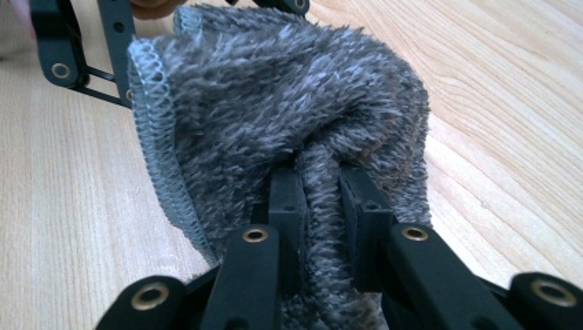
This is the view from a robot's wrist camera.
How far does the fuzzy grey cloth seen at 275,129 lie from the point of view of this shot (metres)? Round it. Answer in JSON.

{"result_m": 0.08}

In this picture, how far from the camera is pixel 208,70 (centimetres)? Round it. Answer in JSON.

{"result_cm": 7}

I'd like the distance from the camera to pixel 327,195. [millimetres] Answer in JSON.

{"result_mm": 85}

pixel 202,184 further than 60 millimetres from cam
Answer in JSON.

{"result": true}

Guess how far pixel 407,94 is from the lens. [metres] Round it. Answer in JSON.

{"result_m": 0.09}

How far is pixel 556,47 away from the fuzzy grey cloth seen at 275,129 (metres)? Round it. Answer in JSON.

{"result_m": 0.25}

